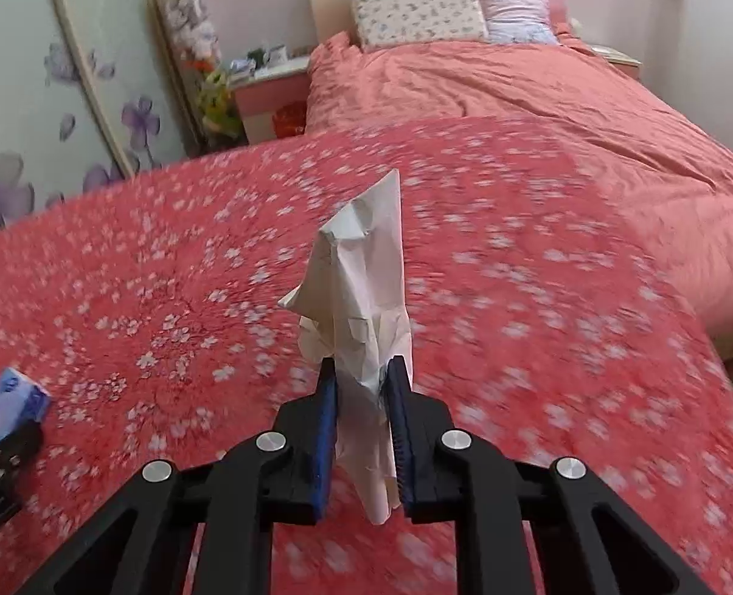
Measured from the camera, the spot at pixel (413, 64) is 4.2 ft away.
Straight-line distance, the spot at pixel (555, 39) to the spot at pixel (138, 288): 7.1 ft.
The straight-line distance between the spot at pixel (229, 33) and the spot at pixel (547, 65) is 5.3 ft.
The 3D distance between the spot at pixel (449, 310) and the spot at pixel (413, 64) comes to 4.7 ft.
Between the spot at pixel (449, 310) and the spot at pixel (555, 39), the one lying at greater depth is the spot at pixel (555, 39).
